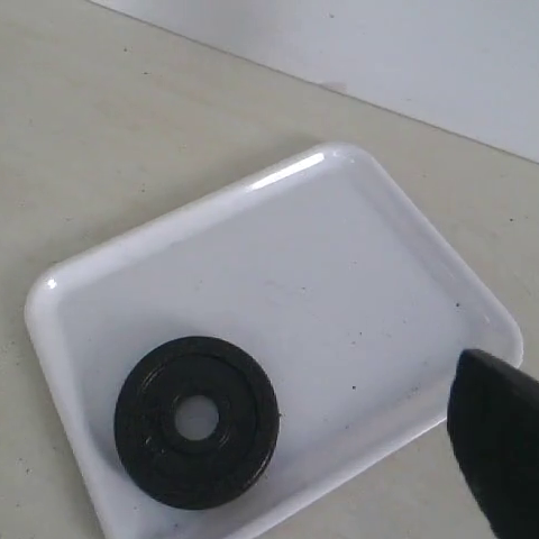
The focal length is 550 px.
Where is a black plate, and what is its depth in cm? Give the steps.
Pixel: (197, 421)
Edge pixels: (197, 337), (197, 509)
Apparent span = 509 - 337 = 172 px
Physical span ≈ 9.6 cm
Distance from the camera = focal length × physical span / apparent span = 550 × 9.6 / 172 = 30.7 cm
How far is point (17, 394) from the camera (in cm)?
34.3
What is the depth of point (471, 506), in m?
0.31
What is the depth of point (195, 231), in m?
0.40
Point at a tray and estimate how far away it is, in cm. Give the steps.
Pixel: (312, 271)
Edge pixels: (69, 441), (462, 259)
Apparent span = √((462 - 69)² + (441 - 259)²) = 433 px
Physical span ≈ 27.4 cm
Distance from the camera = focal length × physical span / apparent span = 550 × 27.4 / 433 = 34.8 cm
